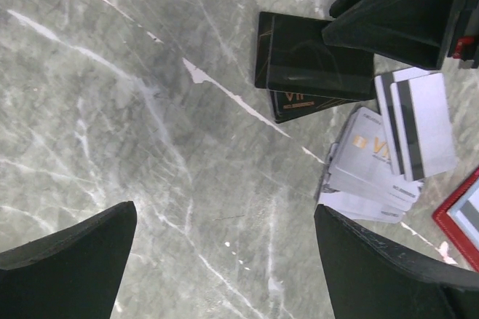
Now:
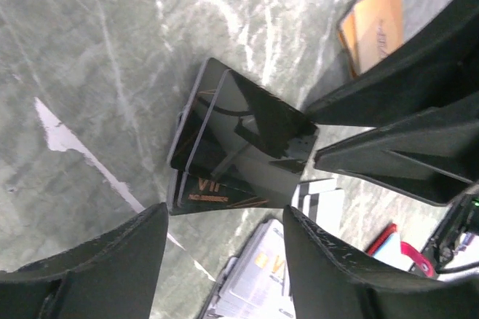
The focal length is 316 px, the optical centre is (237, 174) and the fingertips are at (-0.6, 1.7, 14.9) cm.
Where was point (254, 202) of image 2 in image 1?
[337, 101]
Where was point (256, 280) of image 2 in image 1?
[359, 158]
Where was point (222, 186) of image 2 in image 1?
[305, 95]
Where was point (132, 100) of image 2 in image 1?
[228, 44]
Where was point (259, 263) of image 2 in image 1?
[358, 144]
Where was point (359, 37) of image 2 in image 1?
out of view
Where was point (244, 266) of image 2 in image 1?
[343, 147]
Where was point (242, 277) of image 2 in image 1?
[343, 155]
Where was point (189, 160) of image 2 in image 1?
[267, 79]
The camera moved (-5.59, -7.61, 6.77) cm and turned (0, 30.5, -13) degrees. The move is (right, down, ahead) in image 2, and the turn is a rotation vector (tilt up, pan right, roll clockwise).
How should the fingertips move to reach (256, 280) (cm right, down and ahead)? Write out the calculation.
In image 1: (359, 158)
Lens distortion: small
With the camera's turn undone = (359, 158) rotated by (0, -30.5, 13) degrees = (187, 166)
Disparity in y = 166 - 280 = -114 px
Pixels from centre = 166 - 174 = -8 px
Depth = (focal length * move down - pixels from centre * move ahead) / disparity = (316 * (-7.61) - (-8) * 6.77) / (-114) = (-2404.76 - (-54.16)) / (-114) = -2350.6 / (-114) = 20.6 cm
Right of the camera = (x - centre x) * depth / focal length = (256 - 237) * 20.6 / 316 = 1.2 cm
Down from the camera = (y - centre y) * depth / focal length = (280 - 174) * 20.6 / 316 = 6.9 cm
Offset = (right, down, depth) - fingertips = (1.2, 6.9, 20.6) - (-0.6, 1.7, 14.9) = (1.8, 5.2, 5.7) cm
Between the fingers? no
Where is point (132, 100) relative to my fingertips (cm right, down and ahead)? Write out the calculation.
In image 1: (228, 44)
Lens distortion: small
With the camera's turn undone = (228, 44) rotated by (0, -30.5, 13) degrees = (78, 5)
Disparity in y = 5 - 100 = -95 px
Pixels from centre = 5 - 174 = -169 px
Depth = (focal length * move down - pixels from centre * move ahead) / disparity = (316 * (-7.61) - (-169) * 6.77) / (-95) = (-2404.76 - (-1144.13)) / (-95) = -1260.63 / (-95) = 13.3 cm
Right of the camera = (x - centre x) * depth / focal length = (132 - 237) * 13.3 / 316 = -4.4 cm
Down from the camera = (y - centre y) * depth / focal length = (100 - 174) * 13.3 / 316 = -3.1 cm
Offset = (right, down, depth) - fingertips = (-4.4, -3.1, 13.3) - (-0.6, 1.7, 14.9) = (-3.8, -4.8, -1.6) cm
Between the fingers? no
